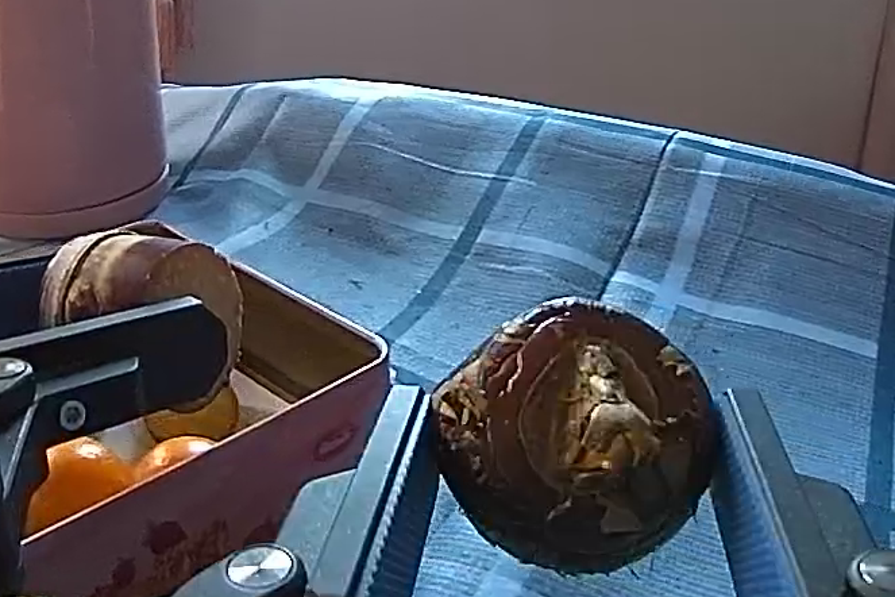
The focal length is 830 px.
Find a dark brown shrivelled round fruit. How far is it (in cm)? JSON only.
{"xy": [573, 440], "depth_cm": 10.4}
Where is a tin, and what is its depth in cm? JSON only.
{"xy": [303, 359], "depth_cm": 27.7}
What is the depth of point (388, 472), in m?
0.10
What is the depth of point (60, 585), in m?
0.15
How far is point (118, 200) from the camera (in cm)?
41.4
